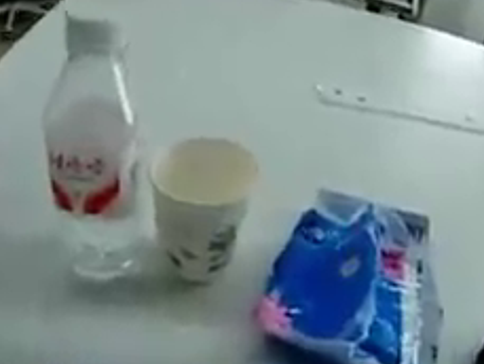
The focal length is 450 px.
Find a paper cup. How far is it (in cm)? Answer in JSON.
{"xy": [201, 176], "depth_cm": 28.6}
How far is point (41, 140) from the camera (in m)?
0.38
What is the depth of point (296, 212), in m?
0.39
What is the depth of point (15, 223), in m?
0.30
